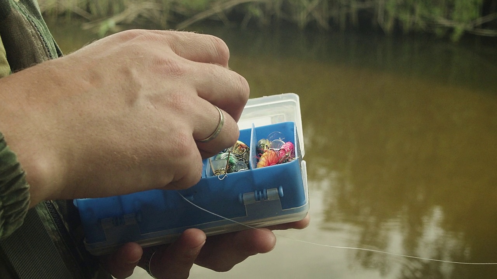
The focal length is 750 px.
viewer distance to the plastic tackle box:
0.429m
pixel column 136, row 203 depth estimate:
0.430m
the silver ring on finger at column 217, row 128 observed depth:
0.387m
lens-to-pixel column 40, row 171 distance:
0.331m
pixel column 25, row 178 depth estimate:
0.326m
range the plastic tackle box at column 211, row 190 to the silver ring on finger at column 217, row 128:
0.055m
